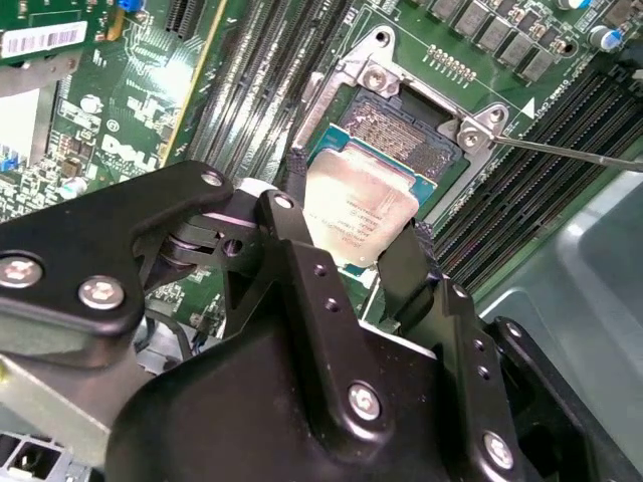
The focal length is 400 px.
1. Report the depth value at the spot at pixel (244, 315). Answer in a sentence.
It's roughly 9.7 centimetres from the lens.
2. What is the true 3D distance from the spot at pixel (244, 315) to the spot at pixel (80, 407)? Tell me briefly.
Estimated: 4.5 centimetres.
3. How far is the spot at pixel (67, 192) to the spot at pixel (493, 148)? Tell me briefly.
About 19.4 centimetres.
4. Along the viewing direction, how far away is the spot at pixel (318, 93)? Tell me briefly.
Estimated at 16.0 centimetres.
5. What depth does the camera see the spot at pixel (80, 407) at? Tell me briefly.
Close to 5.5 centimetres.
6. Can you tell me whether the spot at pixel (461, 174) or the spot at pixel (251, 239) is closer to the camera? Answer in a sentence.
The spot at pixel (251, 239) is in front.
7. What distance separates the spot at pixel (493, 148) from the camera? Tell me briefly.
16.5 centimetres, roughly.
